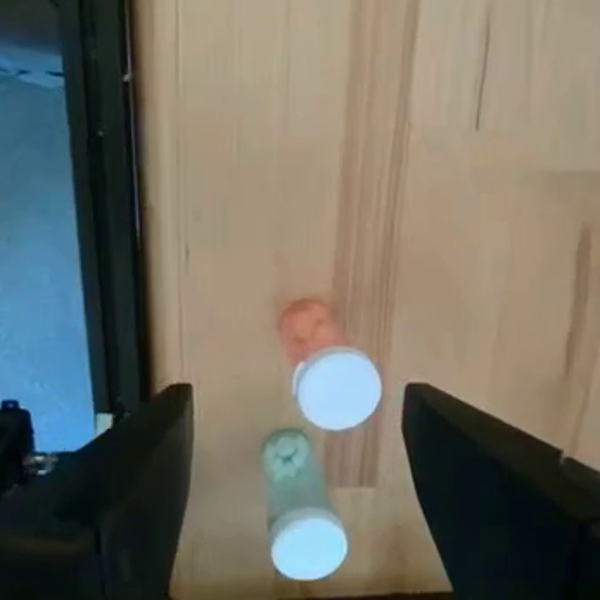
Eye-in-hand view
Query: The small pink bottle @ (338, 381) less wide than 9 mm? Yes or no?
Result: no
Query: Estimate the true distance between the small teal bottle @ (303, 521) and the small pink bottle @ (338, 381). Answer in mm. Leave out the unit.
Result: 53
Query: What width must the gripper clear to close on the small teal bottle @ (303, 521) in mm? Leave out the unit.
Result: 22
